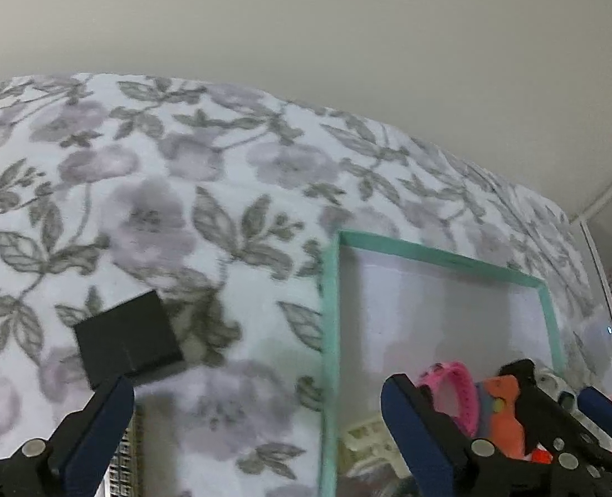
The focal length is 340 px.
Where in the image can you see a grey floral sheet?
(201, 191)

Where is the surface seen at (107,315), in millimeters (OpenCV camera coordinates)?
(-99, 32, 148)

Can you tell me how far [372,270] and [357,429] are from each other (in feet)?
0.384

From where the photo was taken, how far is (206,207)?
228mm

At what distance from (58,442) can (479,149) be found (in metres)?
0.479

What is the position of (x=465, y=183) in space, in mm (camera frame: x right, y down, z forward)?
(183, -76, 357)

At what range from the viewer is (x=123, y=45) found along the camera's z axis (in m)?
0.285

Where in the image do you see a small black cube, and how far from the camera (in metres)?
(127, 337), 0.145 metres

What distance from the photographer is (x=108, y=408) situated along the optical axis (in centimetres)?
7.6

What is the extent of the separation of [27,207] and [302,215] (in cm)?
20.3

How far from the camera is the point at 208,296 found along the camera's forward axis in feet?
0.652

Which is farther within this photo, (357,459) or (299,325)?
(299,325)

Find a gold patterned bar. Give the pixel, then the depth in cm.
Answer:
[125, 493], 11.1 cm

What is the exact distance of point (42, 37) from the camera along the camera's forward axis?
0.249 metres

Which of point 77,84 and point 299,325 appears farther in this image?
point 77,84

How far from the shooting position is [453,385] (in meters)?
0.214

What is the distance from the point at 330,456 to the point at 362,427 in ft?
0.074

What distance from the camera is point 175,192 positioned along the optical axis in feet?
0.735

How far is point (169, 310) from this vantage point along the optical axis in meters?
0.187

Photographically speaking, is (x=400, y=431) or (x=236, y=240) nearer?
(x=400, y=431)
